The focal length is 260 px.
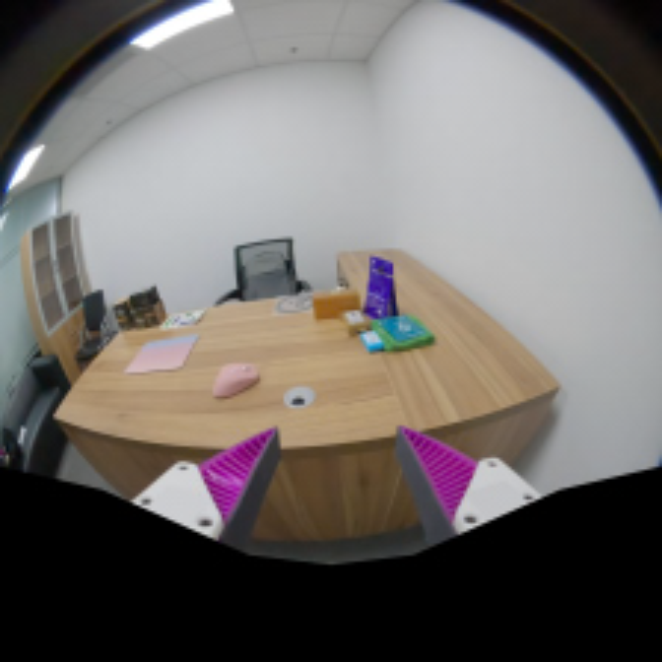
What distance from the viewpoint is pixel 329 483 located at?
1.676 ft

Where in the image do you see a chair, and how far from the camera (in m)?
[270,267], 1.602 m

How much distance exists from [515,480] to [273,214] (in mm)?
2168

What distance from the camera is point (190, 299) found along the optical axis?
215.3 cm

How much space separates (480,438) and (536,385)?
0.637 feet

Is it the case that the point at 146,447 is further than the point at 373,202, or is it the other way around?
the point at 373,202

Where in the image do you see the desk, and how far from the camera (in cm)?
[297,430], 46.0 cm

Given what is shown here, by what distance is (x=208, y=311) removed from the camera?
103.2 cm

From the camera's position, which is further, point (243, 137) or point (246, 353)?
point (243, 137)

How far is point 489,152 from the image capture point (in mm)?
582

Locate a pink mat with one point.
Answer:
(161, 353)

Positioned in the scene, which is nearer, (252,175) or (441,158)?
(441,158)

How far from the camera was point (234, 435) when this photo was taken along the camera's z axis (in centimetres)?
44.9

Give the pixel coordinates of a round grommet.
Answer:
[299,394]

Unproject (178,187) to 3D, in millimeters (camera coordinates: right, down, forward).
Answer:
(-1318, -1232, 1678)

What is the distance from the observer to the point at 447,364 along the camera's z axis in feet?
1.936

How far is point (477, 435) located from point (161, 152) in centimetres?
278.7

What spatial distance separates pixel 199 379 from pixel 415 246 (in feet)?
4.640

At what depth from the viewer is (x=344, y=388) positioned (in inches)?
21.82

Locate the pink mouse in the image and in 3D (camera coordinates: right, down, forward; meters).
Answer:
(234,379), at (-0.222, 0.114, 0.560)

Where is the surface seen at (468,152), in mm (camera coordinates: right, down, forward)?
(523, -681, 698)

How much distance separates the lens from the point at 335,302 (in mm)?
838
